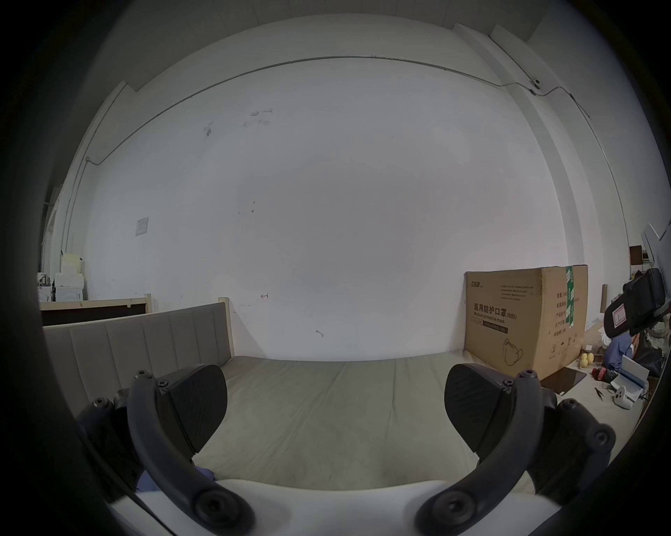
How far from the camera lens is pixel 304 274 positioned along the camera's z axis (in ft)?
3.730

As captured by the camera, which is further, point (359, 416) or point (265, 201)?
point (265, 201)

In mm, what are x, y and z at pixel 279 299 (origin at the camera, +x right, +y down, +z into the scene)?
(-339, 184, 1139)

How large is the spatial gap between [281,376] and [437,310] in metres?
0.950

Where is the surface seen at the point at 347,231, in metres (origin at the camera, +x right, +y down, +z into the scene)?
(0.066, -0.216, 1.132)

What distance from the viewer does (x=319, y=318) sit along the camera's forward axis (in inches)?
44.00

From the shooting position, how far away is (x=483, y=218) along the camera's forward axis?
106.8 centimetres

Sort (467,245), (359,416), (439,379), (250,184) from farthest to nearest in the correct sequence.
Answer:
1. (250,184)
2. (467,245)
3. (439,379)
4. (359,416)

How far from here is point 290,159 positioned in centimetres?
118.3

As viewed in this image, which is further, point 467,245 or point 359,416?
point 467,245

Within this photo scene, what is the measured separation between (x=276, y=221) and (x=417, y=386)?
1.167 meters

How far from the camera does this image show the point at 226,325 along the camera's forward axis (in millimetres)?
1080

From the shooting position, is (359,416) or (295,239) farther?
(295,239)

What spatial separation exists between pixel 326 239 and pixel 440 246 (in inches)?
27.09

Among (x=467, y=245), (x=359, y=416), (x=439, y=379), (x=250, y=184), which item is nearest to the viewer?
(x=359, y=416)

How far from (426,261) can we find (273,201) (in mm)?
1012

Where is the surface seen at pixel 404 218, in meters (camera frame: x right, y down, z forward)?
(0.407, -0.299, 1.112)

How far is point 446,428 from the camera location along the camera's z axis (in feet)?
1.365

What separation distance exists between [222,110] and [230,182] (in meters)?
0.932

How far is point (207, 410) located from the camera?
6.2 cm

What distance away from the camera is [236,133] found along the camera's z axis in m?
1.228

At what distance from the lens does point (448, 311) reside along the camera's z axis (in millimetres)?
1069

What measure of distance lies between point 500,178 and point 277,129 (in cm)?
173.6
